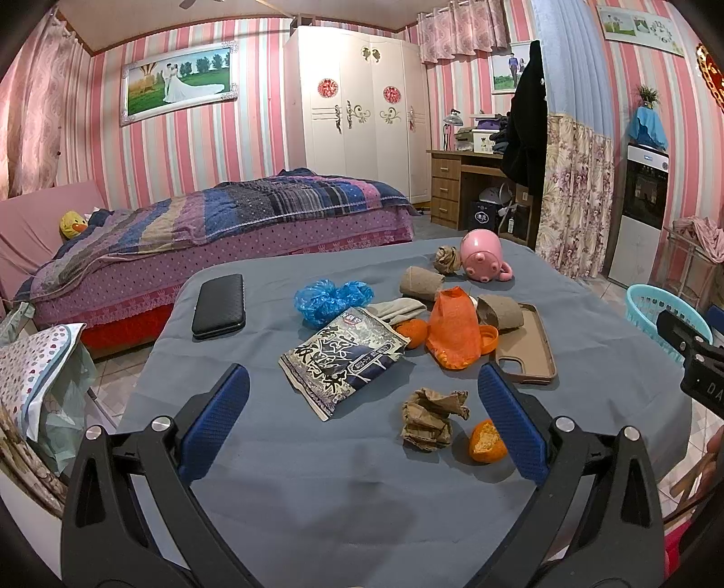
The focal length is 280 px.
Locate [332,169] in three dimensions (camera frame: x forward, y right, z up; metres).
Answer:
(2.556, -0.288, 1.151)

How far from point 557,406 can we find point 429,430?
0.453 ft

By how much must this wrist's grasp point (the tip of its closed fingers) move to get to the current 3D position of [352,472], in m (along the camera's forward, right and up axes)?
(0.050, -0.007, -0.107)

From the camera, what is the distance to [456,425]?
212mm

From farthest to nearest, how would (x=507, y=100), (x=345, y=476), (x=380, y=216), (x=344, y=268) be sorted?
(x=507, y=100) → (x=380, y=216) → (x=344, y=268) → (x=345, y=476)

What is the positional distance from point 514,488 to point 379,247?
1.613 feet

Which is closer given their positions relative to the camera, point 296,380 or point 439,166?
point 296,380

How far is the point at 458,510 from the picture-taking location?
0.142 meters

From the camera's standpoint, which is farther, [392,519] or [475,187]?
[475,187]

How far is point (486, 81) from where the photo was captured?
2.041 metres

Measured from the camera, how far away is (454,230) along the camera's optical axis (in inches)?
95.86

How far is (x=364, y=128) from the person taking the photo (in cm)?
253.1

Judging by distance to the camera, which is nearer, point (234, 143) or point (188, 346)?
point (188, 346)

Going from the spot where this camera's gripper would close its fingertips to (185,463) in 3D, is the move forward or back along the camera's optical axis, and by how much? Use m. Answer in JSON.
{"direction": "back", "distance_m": 0.076}

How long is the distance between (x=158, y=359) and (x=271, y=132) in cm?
304.2

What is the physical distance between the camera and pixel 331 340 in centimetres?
29.0

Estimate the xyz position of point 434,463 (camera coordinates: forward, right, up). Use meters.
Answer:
(0.183, 0.057, -0.137)

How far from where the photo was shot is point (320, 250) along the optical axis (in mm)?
1279

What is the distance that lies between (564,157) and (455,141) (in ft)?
6.136

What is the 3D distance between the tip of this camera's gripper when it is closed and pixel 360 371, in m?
0.127

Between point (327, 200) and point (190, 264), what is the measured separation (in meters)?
0.675

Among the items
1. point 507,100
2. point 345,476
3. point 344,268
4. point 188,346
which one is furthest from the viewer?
point 507,100

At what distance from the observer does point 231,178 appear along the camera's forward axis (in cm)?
262.2

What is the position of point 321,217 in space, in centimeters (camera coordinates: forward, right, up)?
(122.0, -17.9, 31.4)

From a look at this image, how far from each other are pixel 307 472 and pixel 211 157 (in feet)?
10.199

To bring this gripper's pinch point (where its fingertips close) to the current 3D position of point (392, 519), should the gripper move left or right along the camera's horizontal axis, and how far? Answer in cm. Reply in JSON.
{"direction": "right", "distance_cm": 2.1}

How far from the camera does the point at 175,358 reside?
0.294 metres
